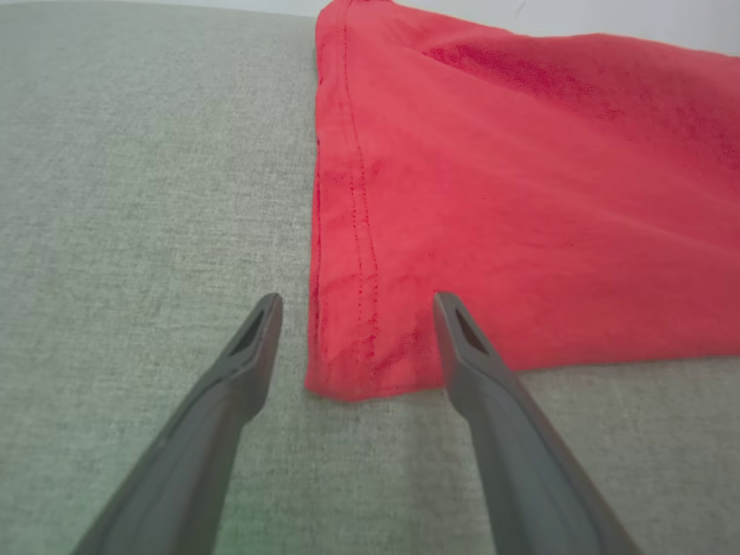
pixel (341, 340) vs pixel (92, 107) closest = pixel (341, 340)
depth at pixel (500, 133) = 183 millimetres
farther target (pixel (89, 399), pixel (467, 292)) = pixel (467, 292)
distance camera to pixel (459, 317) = 96 millimetres
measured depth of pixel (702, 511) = 102 millimetres
